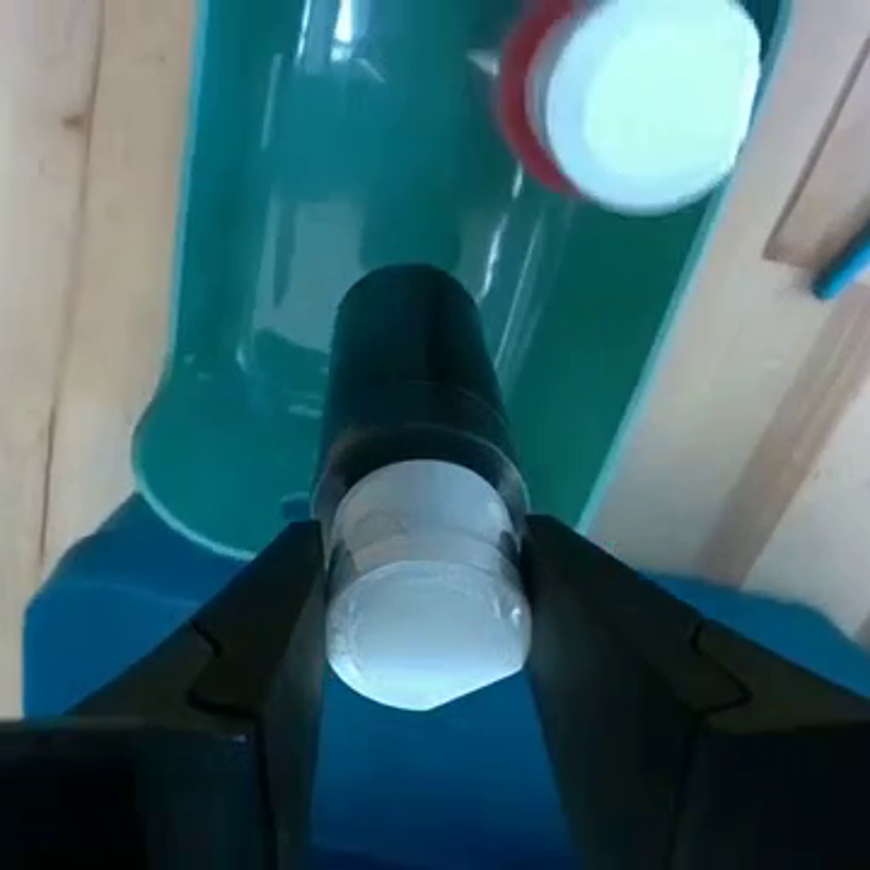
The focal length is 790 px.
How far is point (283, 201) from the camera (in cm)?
20.3
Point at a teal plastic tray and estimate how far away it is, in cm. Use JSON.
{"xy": [354, 177], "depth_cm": 19.9}
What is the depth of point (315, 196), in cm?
20.2
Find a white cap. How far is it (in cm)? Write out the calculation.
Position in the image: (644, 80)
Edge pixels: (528, 106), (750, 106)
Size in pixels = 750 - 528 = 222 px
Real size ≈ 2.7 cm
Distance from the camera = focal length * real size / size in pixels = 790 * 2.7 / 222 = 9.6 cm
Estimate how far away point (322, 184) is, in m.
0.201
